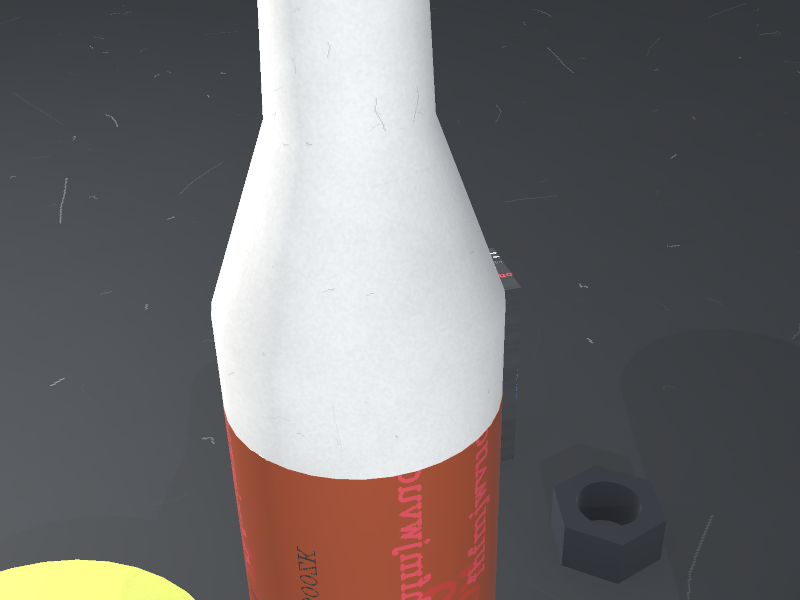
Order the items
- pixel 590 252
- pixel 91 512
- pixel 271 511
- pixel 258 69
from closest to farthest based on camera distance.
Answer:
pixel 271 511, pixel 91 512, pixel 590 252, pixel 258 69

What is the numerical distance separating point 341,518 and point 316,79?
0.283 feet

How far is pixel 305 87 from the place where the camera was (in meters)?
0.177

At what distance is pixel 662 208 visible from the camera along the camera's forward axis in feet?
1.789

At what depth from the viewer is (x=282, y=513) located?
0.213m

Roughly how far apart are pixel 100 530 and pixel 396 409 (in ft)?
0.647

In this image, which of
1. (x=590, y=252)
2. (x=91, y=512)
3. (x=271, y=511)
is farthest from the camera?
(x=590, y=252)

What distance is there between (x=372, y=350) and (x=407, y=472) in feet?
0.095

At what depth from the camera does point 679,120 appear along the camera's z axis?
2.113ft

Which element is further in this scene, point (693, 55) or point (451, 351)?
point (693, 55)

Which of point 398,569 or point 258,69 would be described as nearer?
point 398,569

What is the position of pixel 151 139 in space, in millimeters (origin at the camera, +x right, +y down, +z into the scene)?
(-150, -97, 637)

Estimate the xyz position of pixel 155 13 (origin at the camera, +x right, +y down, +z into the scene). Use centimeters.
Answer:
(-19.9, -23.4, 85.8)

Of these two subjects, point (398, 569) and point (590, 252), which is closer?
point (398, 569)

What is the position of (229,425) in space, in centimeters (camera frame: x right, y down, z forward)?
(-3.5, 2.6, 21.7)

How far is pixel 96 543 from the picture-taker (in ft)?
1.147

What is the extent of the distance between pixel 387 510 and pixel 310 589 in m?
0.029

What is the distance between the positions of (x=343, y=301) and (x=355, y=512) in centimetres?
4.6

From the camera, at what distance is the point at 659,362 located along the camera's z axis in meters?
0.430

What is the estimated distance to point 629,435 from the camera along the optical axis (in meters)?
0.391

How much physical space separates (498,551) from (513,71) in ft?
1.485

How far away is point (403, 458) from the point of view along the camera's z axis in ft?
0.660

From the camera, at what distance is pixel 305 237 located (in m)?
0.186
